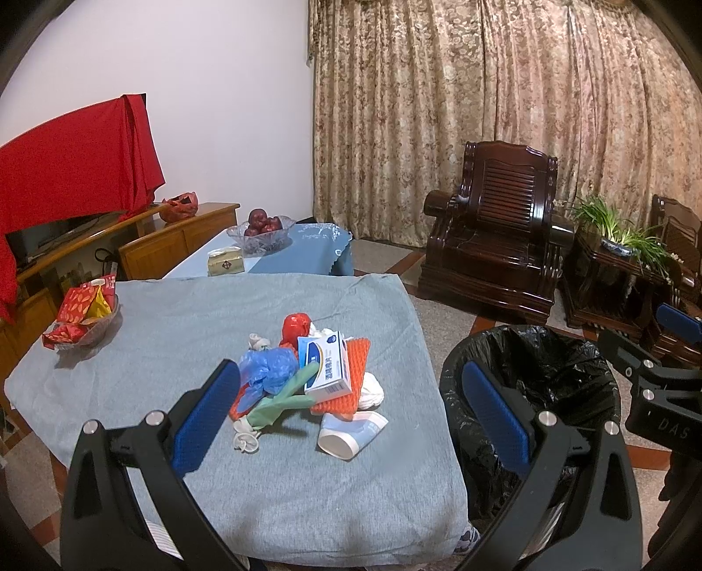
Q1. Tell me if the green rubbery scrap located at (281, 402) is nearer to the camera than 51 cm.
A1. Yes.

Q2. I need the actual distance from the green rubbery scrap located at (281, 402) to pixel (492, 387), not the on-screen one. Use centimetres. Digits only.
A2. 26.8

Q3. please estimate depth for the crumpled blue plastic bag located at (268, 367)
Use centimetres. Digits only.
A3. 34.0

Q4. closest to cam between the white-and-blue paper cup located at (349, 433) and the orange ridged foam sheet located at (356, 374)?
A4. white-and-blue paper cup

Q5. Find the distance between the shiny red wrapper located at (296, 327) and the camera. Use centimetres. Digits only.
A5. 43.9

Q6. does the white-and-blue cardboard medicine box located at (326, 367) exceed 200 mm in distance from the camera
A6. Yes.

